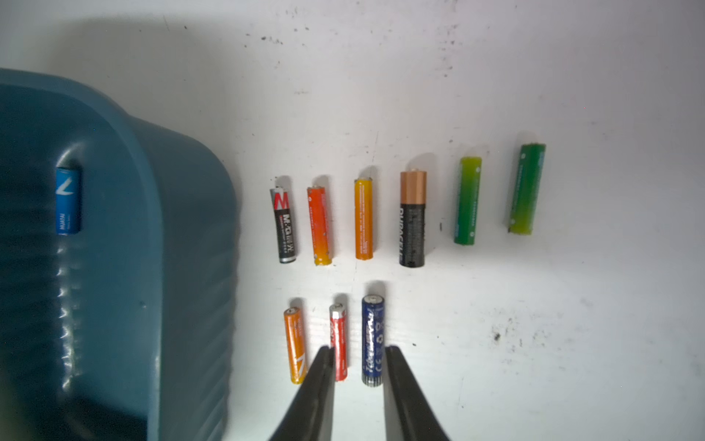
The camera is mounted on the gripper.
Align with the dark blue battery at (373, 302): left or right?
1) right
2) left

1

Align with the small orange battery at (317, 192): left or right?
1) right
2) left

2

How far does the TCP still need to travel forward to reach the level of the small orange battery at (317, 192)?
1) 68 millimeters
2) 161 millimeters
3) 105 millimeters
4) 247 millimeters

1

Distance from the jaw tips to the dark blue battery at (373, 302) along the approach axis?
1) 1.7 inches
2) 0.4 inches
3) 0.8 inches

1

